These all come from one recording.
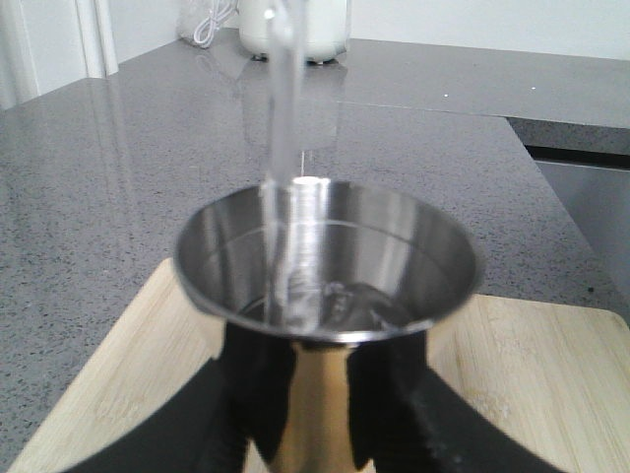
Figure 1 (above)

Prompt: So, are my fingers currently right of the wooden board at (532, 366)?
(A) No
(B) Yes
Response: (A)

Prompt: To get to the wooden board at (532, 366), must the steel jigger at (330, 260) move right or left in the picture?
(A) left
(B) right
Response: (B)

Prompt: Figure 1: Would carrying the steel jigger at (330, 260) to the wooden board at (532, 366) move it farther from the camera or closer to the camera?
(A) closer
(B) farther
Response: (B)

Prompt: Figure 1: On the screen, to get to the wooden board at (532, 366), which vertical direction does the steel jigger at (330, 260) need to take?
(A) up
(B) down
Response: (B)

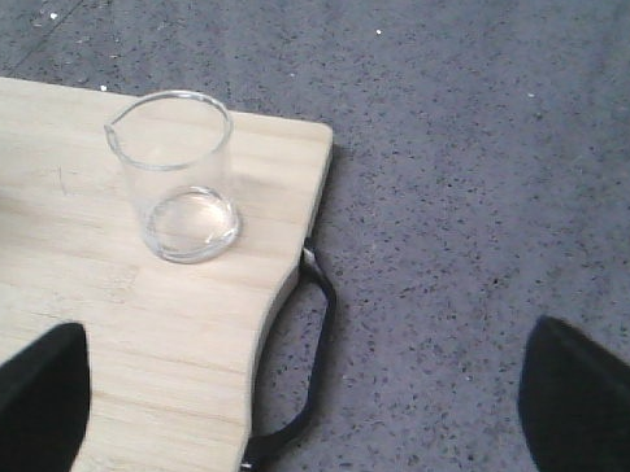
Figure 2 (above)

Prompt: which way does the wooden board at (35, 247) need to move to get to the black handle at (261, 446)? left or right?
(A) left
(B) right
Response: (B)

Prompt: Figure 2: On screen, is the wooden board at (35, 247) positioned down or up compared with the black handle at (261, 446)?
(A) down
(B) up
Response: (B)

